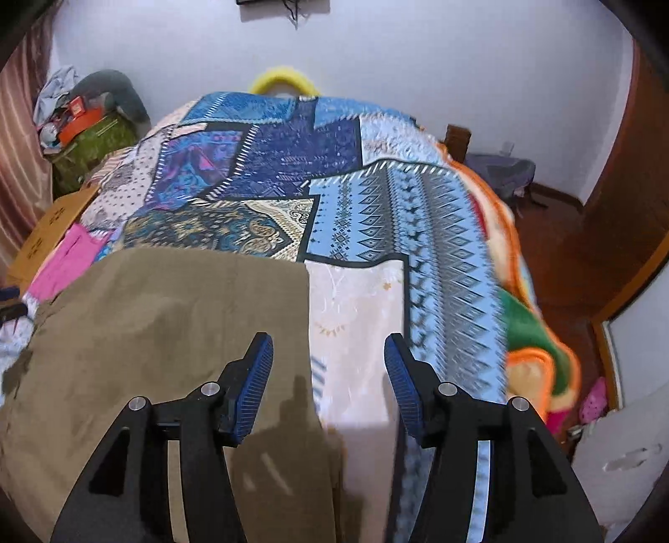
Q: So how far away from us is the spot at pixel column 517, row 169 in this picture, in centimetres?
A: It's 96.5 centimeters away.
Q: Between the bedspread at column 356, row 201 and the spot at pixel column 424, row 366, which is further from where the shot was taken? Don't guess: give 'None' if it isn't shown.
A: Looks like the bedspread at column 356, row 201.
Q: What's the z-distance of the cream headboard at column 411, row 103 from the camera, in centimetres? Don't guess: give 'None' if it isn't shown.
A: None
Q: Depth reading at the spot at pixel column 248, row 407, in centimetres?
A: Depth: 7.7 centimeters.
